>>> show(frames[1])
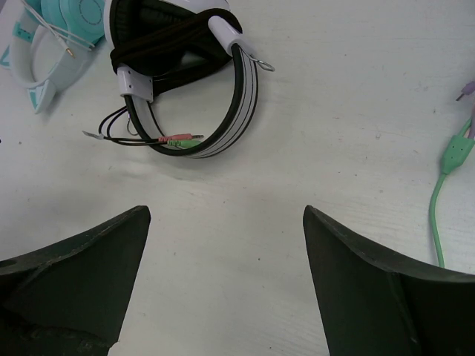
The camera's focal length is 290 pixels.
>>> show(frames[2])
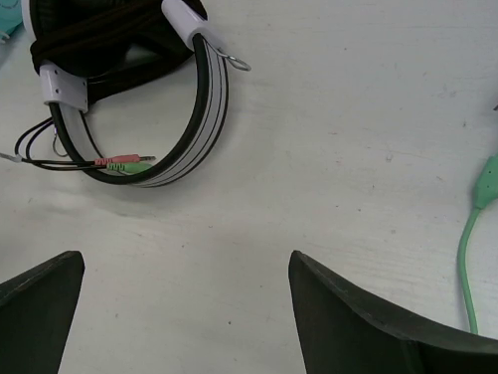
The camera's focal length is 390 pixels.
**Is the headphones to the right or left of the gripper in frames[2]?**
Left.

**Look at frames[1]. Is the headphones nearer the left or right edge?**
Left.

